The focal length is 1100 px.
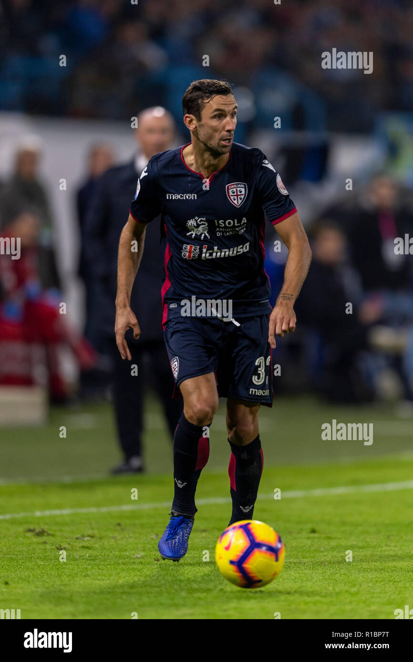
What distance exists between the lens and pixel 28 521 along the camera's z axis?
6.80m

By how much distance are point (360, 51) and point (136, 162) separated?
1473 centimetres

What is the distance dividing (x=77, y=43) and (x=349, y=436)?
28.1 feet

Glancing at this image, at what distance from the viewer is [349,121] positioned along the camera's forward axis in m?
19.5

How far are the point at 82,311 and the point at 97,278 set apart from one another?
635cm

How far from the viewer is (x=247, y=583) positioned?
4.84 m

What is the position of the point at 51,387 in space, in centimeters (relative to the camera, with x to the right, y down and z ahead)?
(-189, 70, 1346)

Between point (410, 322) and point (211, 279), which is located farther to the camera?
point (410, 322)

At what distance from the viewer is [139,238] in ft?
19.6

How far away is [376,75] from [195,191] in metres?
16.9

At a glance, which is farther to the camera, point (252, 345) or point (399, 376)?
point (399, 376)

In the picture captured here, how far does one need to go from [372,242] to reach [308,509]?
8.22 m

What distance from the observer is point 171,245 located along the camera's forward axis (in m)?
5.80

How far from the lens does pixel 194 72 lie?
17953 mm

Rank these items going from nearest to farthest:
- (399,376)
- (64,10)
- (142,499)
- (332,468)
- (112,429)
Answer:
(142,499) → (332,468) → (112,429) → (399,376) → (64,10)

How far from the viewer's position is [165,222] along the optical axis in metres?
5.83

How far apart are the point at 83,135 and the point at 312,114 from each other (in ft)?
15.9

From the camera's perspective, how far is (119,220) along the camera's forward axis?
28.7 feet

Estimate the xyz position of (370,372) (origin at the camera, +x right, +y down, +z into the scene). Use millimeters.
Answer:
(2216, 556, 14875)

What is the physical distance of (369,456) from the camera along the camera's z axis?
10398mm

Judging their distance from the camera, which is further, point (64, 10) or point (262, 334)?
point (64, 10)

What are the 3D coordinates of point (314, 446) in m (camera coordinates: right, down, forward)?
(1.09, 1.16, 11.08)

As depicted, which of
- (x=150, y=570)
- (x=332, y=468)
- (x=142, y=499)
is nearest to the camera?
(x=150, y=570)
